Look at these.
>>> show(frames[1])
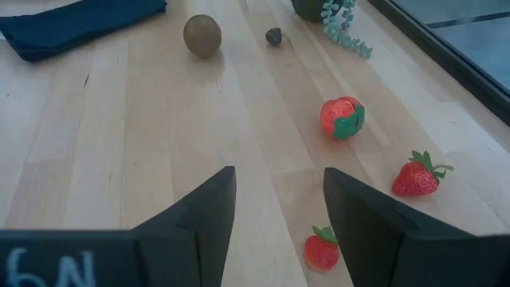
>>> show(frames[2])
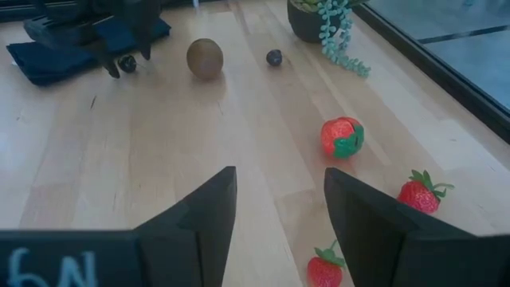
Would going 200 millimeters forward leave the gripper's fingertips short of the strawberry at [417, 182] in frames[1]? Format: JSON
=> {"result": false}
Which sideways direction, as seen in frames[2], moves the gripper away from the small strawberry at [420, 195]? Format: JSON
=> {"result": "left"}
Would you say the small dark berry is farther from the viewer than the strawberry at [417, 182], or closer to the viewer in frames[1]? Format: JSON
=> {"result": "farther"}
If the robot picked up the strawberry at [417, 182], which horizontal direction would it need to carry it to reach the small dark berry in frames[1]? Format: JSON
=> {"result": "left"}
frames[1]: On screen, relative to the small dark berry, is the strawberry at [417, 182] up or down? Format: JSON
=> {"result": "down"}
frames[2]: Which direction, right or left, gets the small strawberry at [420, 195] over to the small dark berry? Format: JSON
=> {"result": "left"}
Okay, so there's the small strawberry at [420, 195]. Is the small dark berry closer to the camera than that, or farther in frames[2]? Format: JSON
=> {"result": "farther"}
